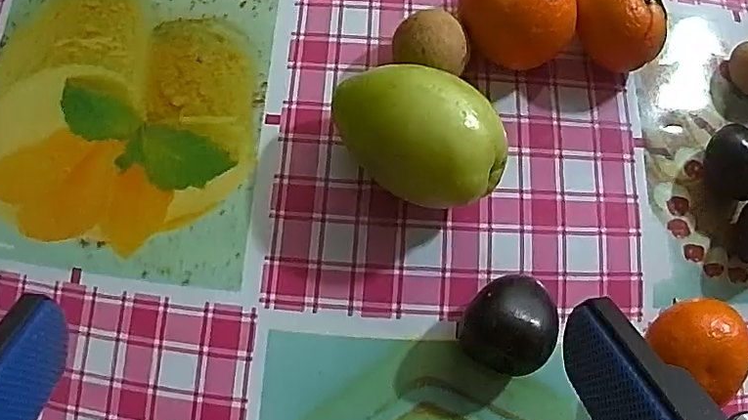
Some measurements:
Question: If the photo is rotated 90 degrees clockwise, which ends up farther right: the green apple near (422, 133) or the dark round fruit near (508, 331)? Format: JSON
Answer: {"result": "the green apple"}

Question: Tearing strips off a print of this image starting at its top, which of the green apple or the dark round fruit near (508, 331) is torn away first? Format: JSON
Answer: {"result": "the green apple"}

